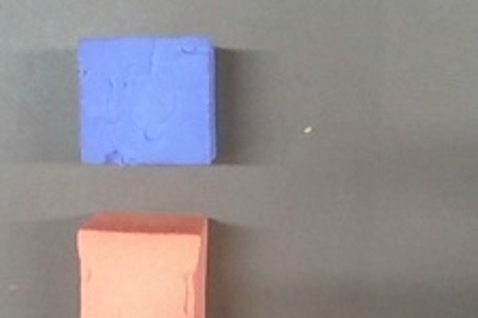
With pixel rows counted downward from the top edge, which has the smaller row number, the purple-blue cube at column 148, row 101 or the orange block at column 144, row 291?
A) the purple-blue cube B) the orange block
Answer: A
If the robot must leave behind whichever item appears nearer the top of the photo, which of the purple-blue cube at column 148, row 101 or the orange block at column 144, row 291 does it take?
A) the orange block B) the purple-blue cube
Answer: A
